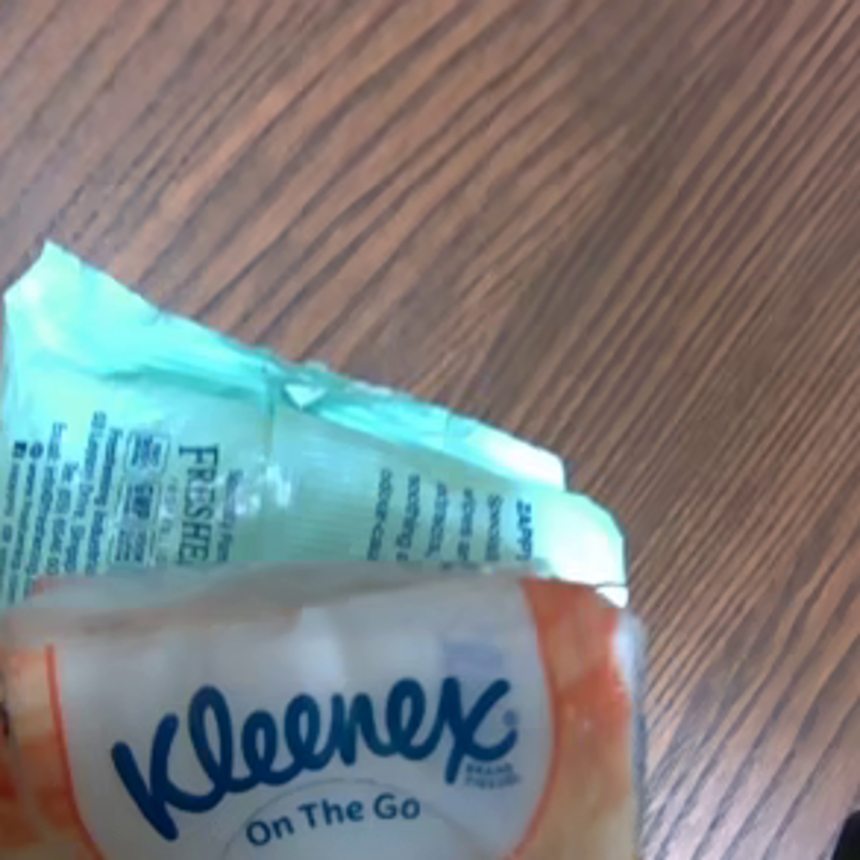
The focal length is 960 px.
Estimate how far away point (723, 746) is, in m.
0.222
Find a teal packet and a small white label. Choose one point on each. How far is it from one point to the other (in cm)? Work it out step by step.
Teal packet: at (189, 453), depth ~ 9.8 cm
Small white label: at (312, 746), depth ~ 7.2 cm
Difference across the image ~ 2.7 cm
Depth difference = 9.8 - 7.2 = 2.6 cm
Distance = sqrt(difference across the image**2 + depth difference**2) = sqrt(2.7**2 + 2.6**2) = 3.7 cm
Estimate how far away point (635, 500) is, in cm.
21.8
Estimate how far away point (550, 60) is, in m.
0.216
